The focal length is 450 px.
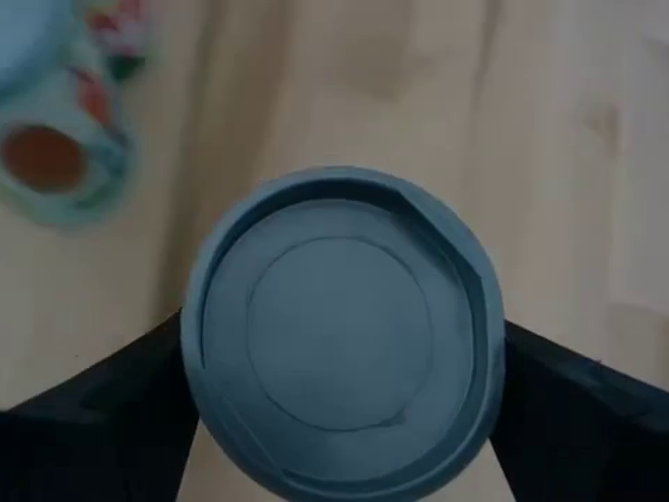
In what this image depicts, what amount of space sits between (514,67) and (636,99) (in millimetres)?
80

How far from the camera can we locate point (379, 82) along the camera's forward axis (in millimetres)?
269

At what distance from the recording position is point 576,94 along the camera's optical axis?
0.949ft

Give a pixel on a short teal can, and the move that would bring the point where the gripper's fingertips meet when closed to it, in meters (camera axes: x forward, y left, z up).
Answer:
(343, 332), offset (-0.018, 0.001, 0.004)

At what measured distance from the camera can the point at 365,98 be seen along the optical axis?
0.869ft

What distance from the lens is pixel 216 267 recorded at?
0.091 metres

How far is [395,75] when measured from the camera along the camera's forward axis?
27.3 centimetres

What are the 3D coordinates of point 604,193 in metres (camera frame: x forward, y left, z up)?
(0.271, -0.156, 0.033)

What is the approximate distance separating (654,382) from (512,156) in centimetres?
14.0

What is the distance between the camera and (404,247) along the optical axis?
0.325 feet

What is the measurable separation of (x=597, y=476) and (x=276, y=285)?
0.203 feet

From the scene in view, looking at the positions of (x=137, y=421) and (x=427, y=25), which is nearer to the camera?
(x=137, y=421)

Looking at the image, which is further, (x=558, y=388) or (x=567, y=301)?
(x=567, y=301)

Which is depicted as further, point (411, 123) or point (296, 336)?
point (411, 123)

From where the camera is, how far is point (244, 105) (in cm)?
25.1

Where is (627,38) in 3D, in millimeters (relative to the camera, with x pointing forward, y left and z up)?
(309, -192, 140)

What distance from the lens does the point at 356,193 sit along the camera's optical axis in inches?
3.89

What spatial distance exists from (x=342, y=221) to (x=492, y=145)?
0.199 m
